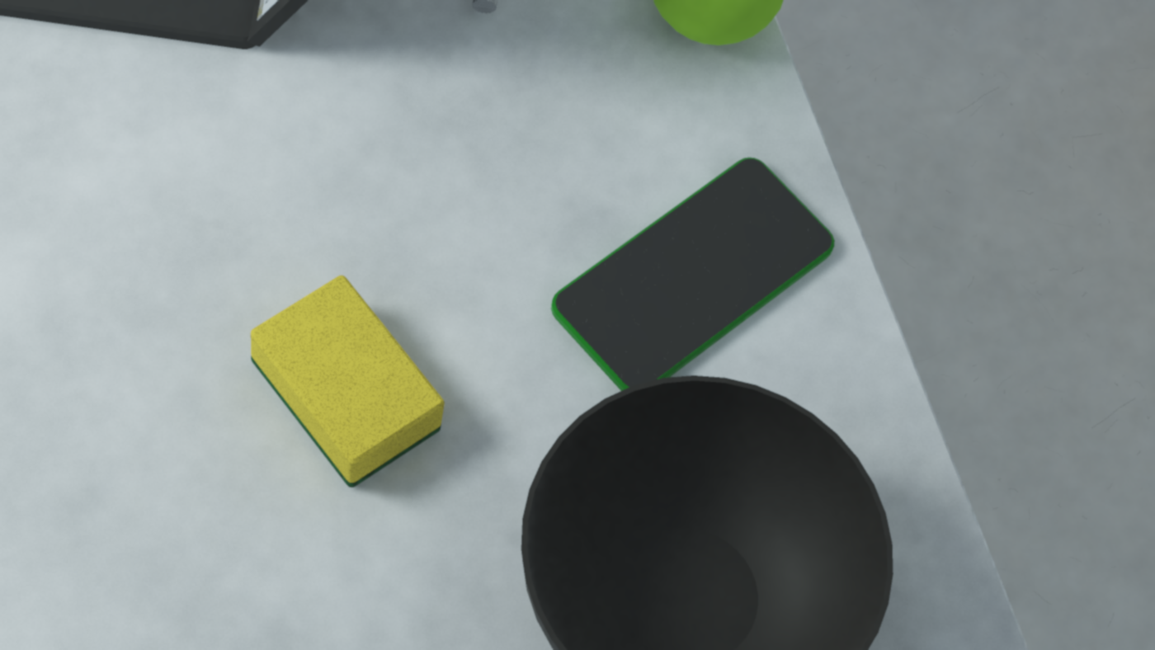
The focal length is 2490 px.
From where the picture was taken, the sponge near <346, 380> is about 1.31 meters away.
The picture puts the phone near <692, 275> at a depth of 1.39 meters.
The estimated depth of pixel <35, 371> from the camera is 1.33 meters.
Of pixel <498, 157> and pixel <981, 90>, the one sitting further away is pixel <981, 90>.
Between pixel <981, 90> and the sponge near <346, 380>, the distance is 1.29 meters.
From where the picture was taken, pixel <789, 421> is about 1.30 meters away.
